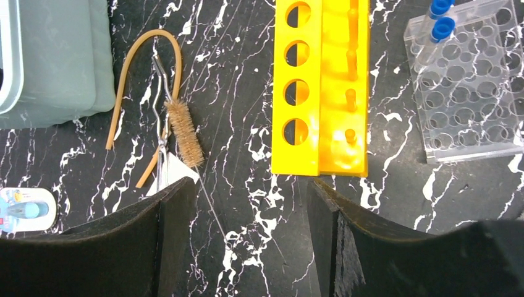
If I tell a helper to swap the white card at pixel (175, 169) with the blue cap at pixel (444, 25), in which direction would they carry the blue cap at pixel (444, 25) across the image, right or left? left
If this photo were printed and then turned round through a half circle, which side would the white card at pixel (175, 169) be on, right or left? right
